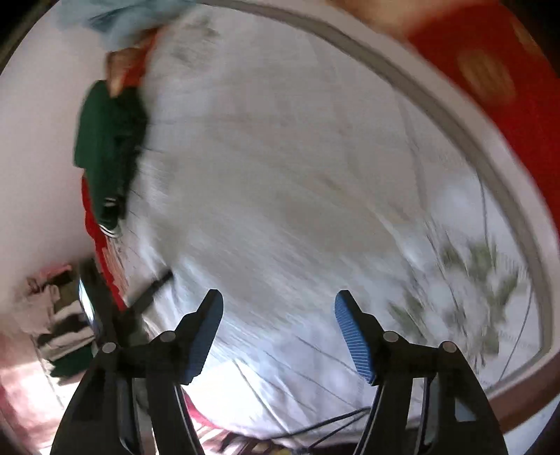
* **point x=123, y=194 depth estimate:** 527 millimeters
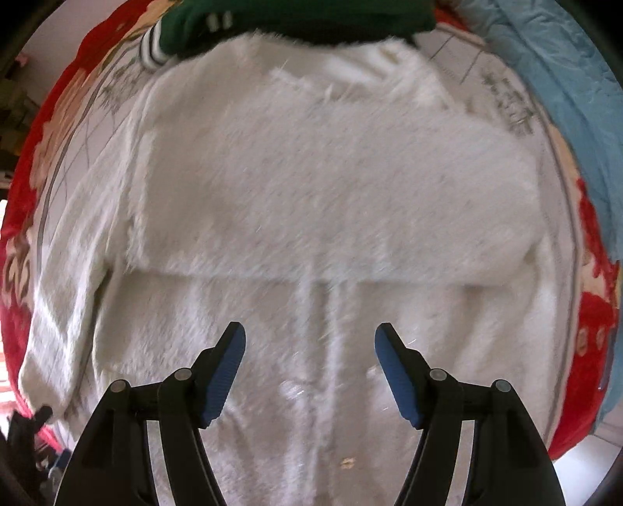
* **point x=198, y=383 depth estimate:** 75 millimeters
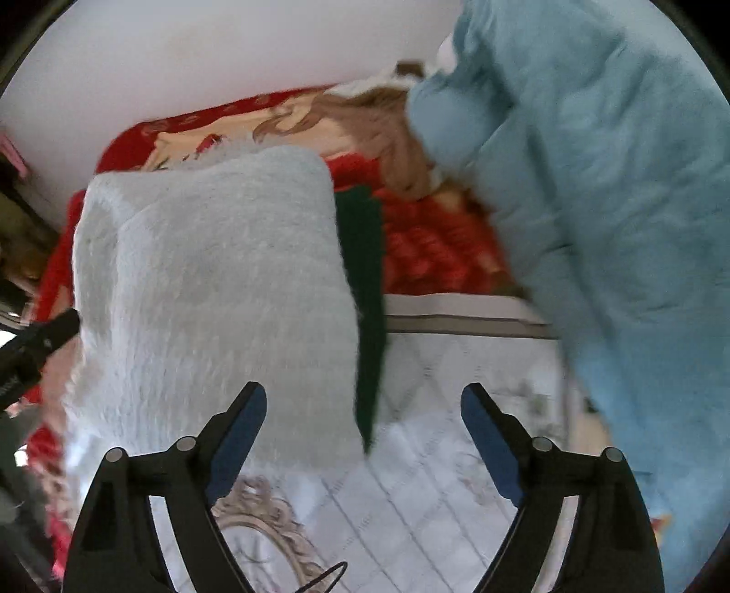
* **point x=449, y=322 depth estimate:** 299 millimeters
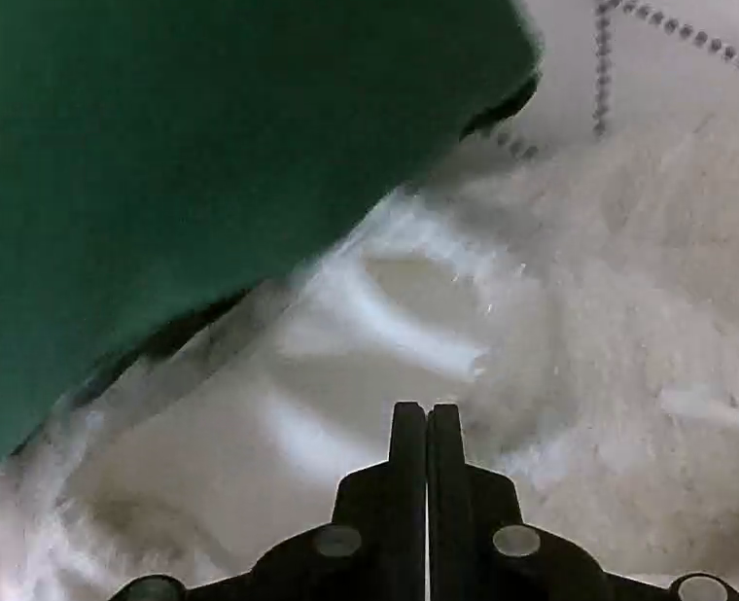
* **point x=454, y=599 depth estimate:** 70 millimeters
